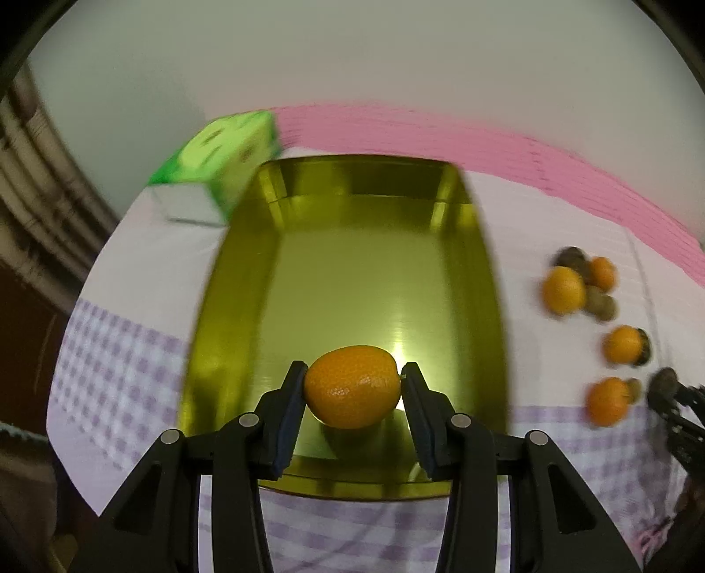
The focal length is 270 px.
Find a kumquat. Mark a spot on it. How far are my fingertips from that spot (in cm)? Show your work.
Where the fingertips would meet: at (353, 368), depth ≈ 13.1 cm
Kumquat: at (352, 386), depth ≈ 9.5 cm
Forward = object depth - fingertip depth = 9.5 - 13.1 = -3.6 cm
Right of the fingertips ≈ 0.0 cm
Down from the fingertips ≈ -0.3 cm
Distance = sqrt(forward^2 + right^2 + down^2) = sqrt((-3.6)^2 + 0.0^2 + (-0.3)^2) = 3.6 cm
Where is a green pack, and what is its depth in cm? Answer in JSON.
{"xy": [220, 154], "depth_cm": 20.2}
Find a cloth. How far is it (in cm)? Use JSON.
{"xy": [123, 352], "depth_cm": 17.7}
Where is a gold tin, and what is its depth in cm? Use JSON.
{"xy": [347, 282], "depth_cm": 20.4}
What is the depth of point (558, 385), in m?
0.161
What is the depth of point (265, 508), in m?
0.132
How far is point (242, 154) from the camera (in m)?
0.223
